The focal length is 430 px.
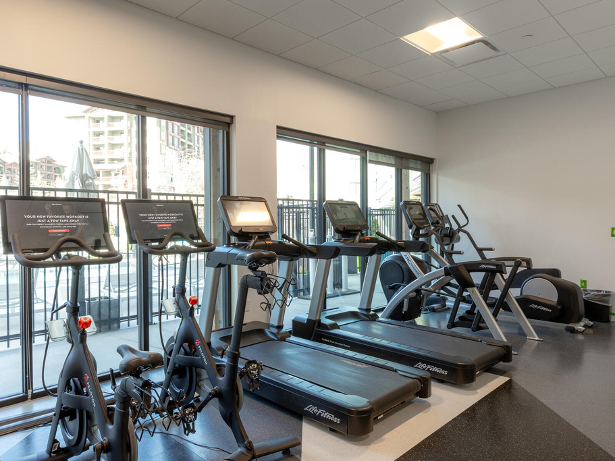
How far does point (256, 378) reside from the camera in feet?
7.27

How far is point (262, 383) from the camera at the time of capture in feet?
9.49

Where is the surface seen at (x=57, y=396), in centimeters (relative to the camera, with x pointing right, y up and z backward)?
(-122, -81, -210)

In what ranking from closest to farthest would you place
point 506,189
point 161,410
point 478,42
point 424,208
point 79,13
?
point 161,410 < point 79,13 < point 478,42 < point 424,208 < point 506,189

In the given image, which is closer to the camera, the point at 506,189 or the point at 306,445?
the point at 306,445

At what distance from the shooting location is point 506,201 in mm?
6371

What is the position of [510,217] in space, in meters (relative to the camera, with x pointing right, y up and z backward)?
(3.00, 0.19, -6.34)

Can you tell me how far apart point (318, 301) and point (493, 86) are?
3.94m

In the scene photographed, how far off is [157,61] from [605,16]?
397cm

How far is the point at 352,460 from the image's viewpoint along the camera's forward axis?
2273 millimetres

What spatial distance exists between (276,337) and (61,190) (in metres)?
2.07

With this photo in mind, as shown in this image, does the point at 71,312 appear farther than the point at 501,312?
No

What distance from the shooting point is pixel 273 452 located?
7.23 feet

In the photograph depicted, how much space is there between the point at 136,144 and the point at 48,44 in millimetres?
935

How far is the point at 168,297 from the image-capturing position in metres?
4.05

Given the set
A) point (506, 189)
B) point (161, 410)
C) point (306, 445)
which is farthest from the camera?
point (506, 189)

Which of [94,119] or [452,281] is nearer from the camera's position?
[94,119]

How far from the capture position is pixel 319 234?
5476 mm

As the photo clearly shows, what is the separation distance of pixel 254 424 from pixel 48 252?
1.55m

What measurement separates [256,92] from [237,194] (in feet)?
3.59

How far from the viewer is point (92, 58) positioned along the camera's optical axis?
128 inches

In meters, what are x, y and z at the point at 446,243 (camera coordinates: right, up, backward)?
(1.94, -0.19, -5.96)

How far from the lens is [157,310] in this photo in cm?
392
